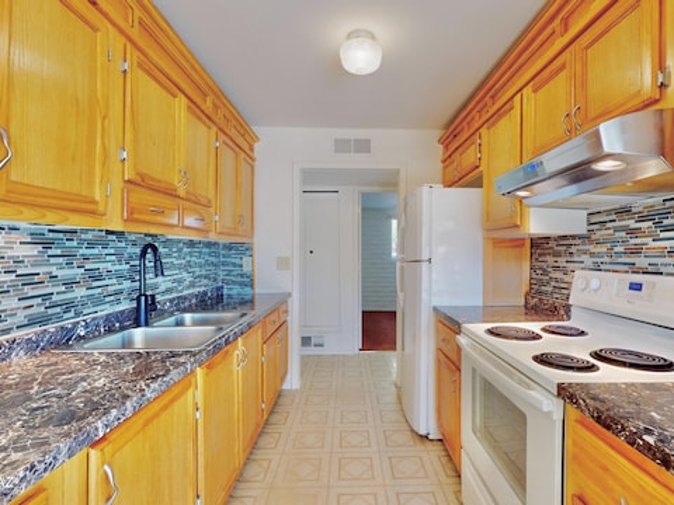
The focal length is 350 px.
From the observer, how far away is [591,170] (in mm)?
1059

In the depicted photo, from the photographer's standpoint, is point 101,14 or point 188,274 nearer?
point 101,14

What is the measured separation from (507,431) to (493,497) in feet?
0.92

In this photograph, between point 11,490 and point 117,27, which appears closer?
point 11,490

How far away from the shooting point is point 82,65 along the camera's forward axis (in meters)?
1.14

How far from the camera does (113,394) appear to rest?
888mm

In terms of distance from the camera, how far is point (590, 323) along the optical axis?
57.8 inches

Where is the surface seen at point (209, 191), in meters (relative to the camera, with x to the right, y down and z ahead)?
(-0.73, -0.36, 2.09)

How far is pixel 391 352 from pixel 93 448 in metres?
3.64

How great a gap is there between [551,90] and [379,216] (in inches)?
213

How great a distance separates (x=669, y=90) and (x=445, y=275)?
1393 millimetres

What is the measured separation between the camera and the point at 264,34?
5.82 feet

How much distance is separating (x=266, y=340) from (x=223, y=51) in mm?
1692

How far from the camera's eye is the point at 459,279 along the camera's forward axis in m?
2.13

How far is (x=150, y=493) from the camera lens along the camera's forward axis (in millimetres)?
984

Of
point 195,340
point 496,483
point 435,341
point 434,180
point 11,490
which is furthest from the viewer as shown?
point 434,180

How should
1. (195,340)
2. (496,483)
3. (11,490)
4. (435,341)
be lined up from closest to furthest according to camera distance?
1. (11,490)
2. (496,483)
3. (195,340)
4. (435,341)

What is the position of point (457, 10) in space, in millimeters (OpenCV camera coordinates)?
(543, -1083, 1518)

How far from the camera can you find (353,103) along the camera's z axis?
2.50 m

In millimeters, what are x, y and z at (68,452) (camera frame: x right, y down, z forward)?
(-490, 368, 674)

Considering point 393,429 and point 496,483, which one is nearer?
point 496,483

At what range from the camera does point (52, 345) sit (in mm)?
1328

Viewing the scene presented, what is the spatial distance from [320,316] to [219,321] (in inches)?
84.9
